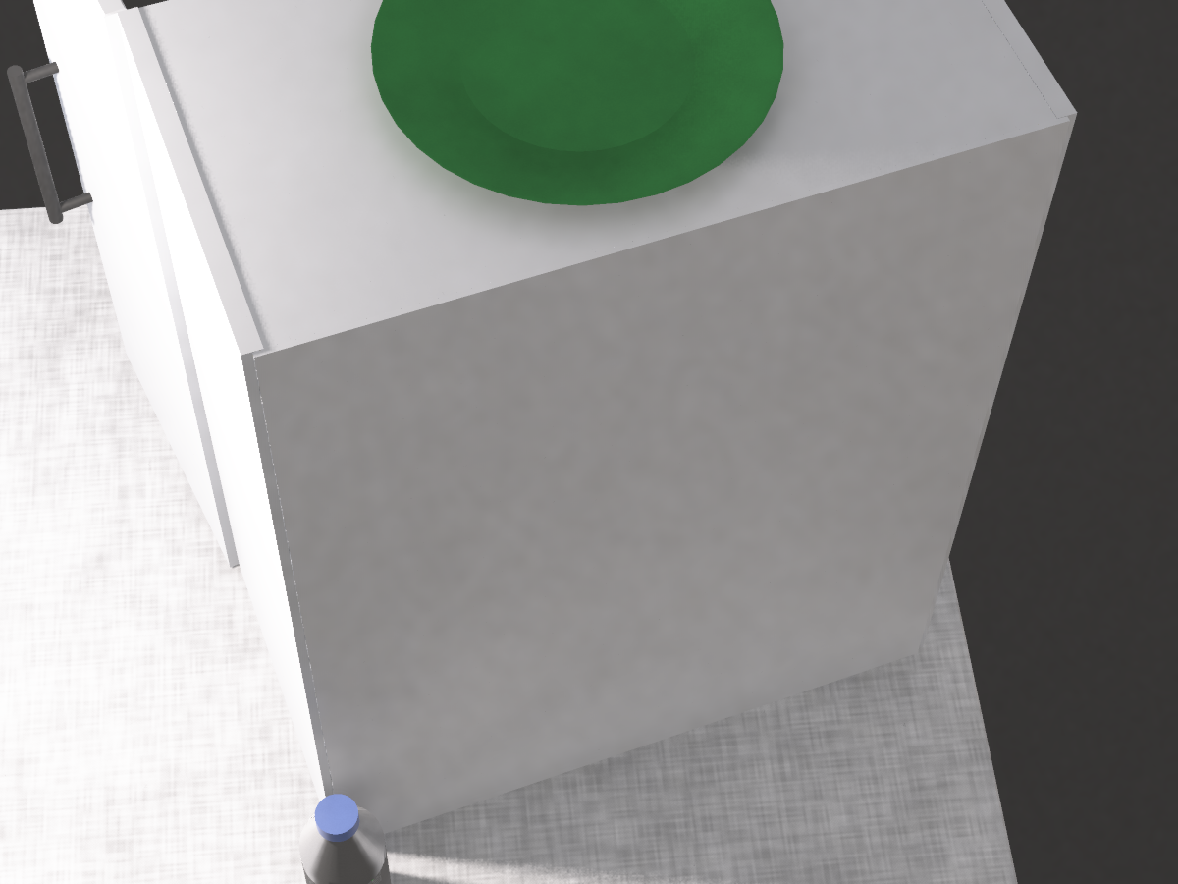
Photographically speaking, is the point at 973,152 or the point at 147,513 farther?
the point at 147,513

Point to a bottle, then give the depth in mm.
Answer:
[344,845], 1584 mm

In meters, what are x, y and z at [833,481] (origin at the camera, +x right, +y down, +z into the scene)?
(0.165, 0.027, 1.547)

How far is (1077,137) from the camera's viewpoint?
326.6cm

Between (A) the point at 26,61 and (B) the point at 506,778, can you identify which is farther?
(A) the point at 26,61

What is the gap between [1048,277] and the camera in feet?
10.259

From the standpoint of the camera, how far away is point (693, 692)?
1.740 m

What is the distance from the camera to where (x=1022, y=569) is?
113.15 inches

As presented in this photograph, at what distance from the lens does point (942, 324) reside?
4.698 feet

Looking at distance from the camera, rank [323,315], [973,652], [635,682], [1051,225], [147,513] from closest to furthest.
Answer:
1. [323,315]
2. [635,682]
3. [147,513]
4. [973,652]
5. [1051,225]

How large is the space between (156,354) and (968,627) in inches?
53.74

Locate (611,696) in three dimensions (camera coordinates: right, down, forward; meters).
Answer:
(0.016, 0.188, 1.693)

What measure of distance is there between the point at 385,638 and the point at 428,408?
0.823 feet

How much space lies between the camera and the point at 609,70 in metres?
1.310

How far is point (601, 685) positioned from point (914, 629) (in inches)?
10.88

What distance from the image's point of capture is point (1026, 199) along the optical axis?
1.350m

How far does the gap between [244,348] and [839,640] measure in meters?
0.700

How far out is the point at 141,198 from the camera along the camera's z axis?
1489 mm
